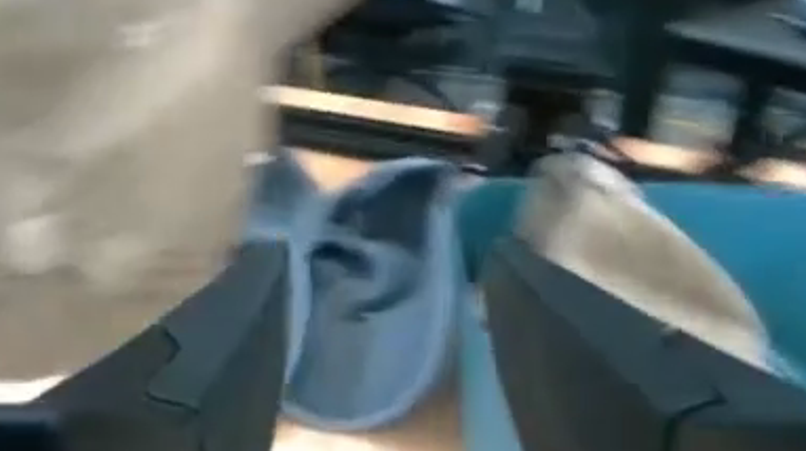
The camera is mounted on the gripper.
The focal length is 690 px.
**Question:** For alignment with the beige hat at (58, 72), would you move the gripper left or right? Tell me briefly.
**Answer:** Hmm, left.

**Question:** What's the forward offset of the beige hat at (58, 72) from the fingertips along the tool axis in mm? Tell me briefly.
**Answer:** 98 mm in the pointing direction.

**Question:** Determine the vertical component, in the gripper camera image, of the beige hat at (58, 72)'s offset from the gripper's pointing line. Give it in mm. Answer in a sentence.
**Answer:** Jog 12 mm up.

